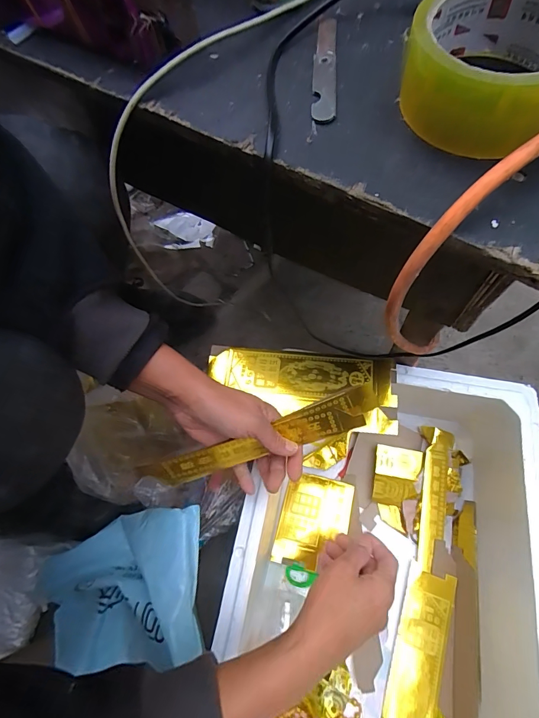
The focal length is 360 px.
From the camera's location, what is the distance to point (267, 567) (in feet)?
1.70

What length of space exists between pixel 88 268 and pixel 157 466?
0.21m

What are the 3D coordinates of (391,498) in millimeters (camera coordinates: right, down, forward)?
(184, 204, 540)

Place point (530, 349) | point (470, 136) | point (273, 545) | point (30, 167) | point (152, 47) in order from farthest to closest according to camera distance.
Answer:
point (530, 349) > point (273, 545) > point (30, 167) > point (152, 47) > point (470, 136)

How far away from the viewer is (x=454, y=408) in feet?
1.82

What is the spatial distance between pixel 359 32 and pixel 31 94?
0.32m

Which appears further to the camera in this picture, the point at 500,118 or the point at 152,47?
the point at 152,47

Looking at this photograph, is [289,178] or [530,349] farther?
[530,349]

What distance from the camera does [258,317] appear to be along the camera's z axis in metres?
0.73

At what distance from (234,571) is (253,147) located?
0.41m

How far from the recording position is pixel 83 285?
12.04 inches

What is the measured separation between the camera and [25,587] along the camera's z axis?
56.4 cm

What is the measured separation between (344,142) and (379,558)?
38.0 centimetres

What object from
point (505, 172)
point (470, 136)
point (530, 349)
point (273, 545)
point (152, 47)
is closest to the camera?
point (505, 172)

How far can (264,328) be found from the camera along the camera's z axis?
74.3 cm

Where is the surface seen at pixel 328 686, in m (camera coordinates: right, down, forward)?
(0.072, 0.384, 0.450)

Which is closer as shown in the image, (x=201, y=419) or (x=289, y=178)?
(x=289, y=178)

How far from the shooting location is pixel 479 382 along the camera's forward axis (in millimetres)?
452

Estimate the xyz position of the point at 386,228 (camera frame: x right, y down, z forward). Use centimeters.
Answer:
(6.4, -7.1, 18.8)

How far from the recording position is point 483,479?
0.54m

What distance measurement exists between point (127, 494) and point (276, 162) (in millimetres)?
476

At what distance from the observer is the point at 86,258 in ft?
1.00

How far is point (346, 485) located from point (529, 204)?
477mm
